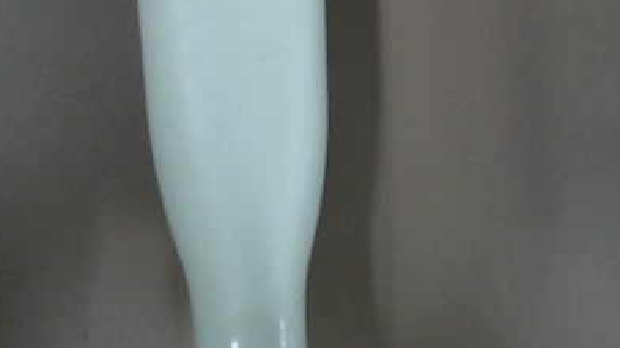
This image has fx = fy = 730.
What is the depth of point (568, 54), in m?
0.206
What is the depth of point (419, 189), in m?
0.208
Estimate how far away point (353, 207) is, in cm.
20.9
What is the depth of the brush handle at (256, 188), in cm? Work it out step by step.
True span: about 3.4 cm
Edge pixels: (162, 193), (320, 186)
Apparent span = sqrt((320 - 162)^2 + (193 - 186)^2) = 158 px
Depth = focal length * true span / apparent span = 730 * 3.4 / 158 = 15.7 cm
